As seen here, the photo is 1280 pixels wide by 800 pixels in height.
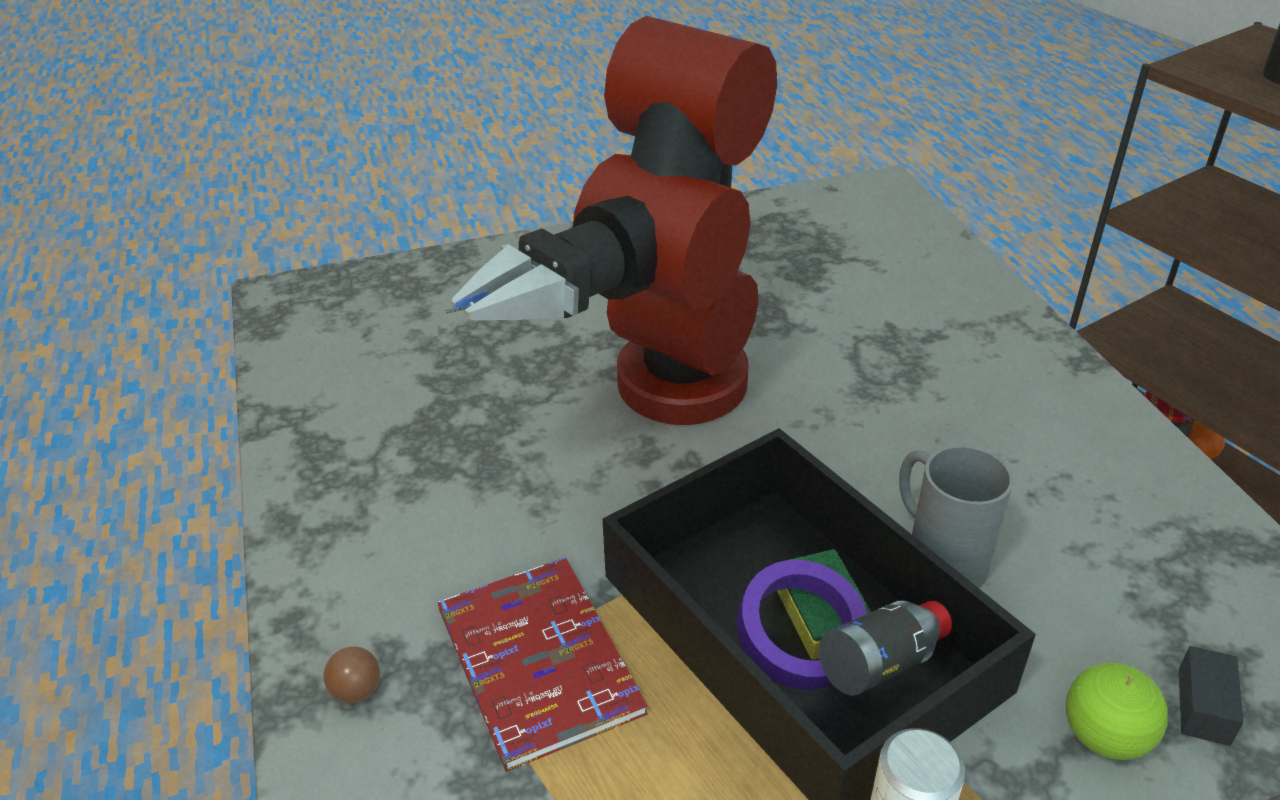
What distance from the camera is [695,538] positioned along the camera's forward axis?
103.5 cm

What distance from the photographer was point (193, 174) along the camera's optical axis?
322.7 cm

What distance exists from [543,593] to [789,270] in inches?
23.42

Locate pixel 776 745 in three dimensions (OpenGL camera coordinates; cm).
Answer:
(10.3, -26.2, -84.1)

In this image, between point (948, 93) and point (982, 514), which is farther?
point (948, 93)

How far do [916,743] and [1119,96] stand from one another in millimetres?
3323

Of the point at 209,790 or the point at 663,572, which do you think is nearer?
the point at 663,572

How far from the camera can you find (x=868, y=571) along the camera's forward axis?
997 mm

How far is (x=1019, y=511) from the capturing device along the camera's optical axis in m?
1.059

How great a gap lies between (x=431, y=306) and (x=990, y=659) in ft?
2.575

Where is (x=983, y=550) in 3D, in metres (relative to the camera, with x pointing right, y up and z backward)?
(0.294, -0.129, -0.950)

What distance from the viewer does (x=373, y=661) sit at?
2.938 ft

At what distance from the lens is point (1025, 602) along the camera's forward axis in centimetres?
97.4

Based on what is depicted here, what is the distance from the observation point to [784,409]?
3.875 ft

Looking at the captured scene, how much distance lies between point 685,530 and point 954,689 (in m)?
0.297

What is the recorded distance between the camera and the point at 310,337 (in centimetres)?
129.7

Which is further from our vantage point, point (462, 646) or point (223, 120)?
point (223, 120)
